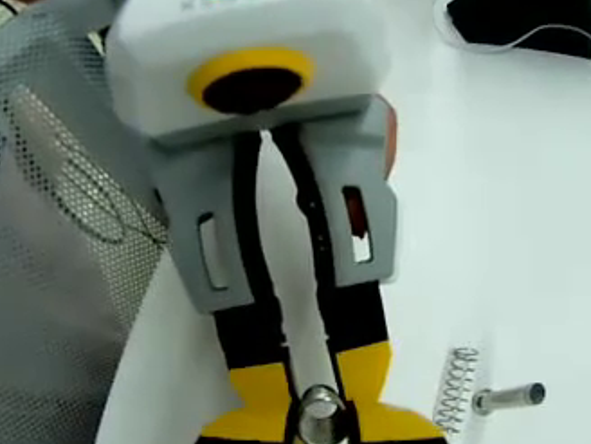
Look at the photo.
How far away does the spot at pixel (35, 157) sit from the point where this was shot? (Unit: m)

approximately 0.213 metres

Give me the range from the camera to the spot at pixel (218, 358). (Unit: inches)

approximately 8.1 inches

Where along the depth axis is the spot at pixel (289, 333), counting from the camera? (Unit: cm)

approximately 21.3 centimetres

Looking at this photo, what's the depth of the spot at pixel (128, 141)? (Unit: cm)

approximately 21.7 centimetres

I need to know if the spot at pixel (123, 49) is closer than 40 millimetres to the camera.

nope

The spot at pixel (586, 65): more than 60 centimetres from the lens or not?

nope

